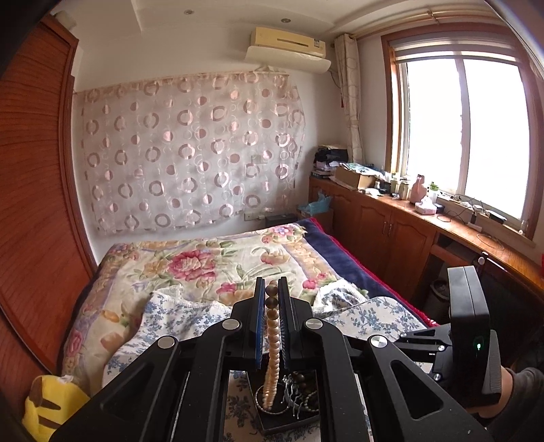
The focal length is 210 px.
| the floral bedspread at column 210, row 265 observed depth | 110 cm. |
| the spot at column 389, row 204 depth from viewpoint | 135 cm. |
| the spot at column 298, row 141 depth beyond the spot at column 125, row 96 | 79 cm. |
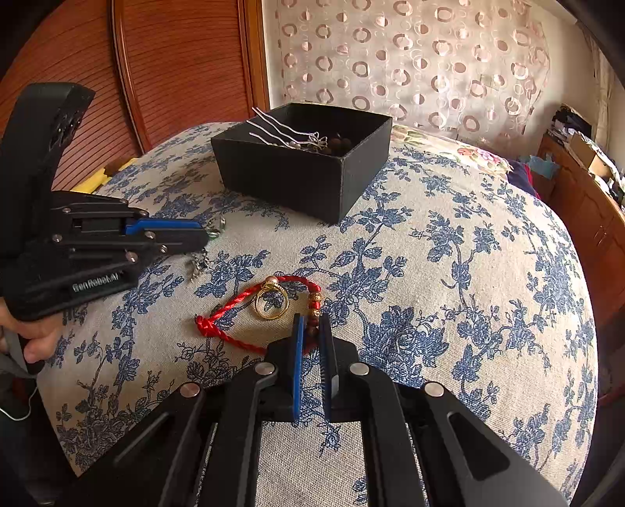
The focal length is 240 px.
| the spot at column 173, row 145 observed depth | 34 cm. |
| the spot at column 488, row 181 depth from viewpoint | 23 cm. |
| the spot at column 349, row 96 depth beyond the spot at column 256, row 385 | 160 cm. |
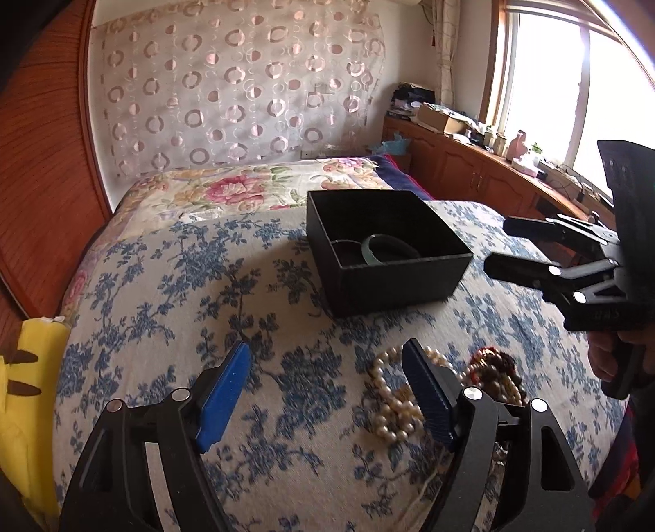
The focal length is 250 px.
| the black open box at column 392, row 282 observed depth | 19 cm. |
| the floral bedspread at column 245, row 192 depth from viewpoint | 100 cm. |
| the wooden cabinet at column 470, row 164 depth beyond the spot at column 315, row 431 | 112 cm. |
